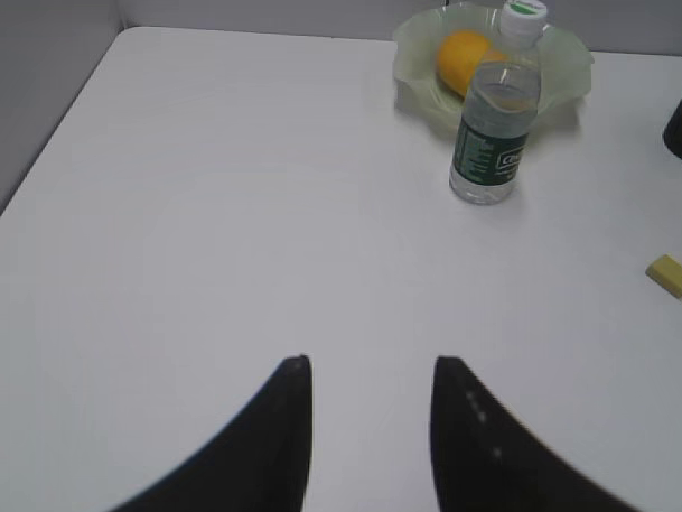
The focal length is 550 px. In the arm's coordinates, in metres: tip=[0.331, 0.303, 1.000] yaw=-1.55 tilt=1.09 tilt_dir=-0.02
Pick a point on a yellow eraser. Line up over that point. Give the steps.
Yellow eraser: pixel (665, 269)
Going straight down, the gripper lands: below the image
Offset right in the image ≈ 0.258 m
Offset up in the image ≈ 0.230 m
Image right, in the arm's axes = (cos(yaw), sin(yaw)) = (cos(-1.55), sin(-1.55)) = (0.021, -1.000)
Image up, in the arm's axes = (-sin(yaw), cos(yaw)) = (1.000, 0.021)
Move = offset right · image right + offset up · image up = 0.258 · (0.021, -1.000) + 0.230 · (1.000, 0.021) = (0.235, -0.253) m
Goal = tip + move = (0.331, 0.303) + (0.235, -0.253) = (0.566, 0.050) m
Distance to move = √(0.235² + (-0.253)²) = 0.345 m
Lined up before the move (within 0.02 m)? 0.345 ≥ 0.02, so no
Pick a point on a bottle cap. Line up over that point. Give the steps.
Bottle cap: pixel (523, 17)
Going straight down, the gripper lands: below the image
Offset right in the image ≈ 0.113 m
Offset up in the image ≈ 0.322 m
Image right, in the arm's axes = (cos(yaw), sin(yaw)) = (cos(-1.55), sin(-1.55)) = (0.021, -1.000)
Image up, in the arm's axes = (-sin(yaw), cos(yaw)) = (1.000, 0.021)
Move = offset right · image right + offset up · image up = 0.113 · (0.021, -1.000) + 0.322 · (1.000, 0.021) = (0.324, -0.106) m
Goal = tip + move = (0.331, 0.303) + (0.324, -0.106) = (0.655, 0.197) m
Distance to move = √(0.324² + (-0.106)²) = 0.341 m
Lined up before the move (within 0.02 m)? 0.341 ≥ 0.02, so no
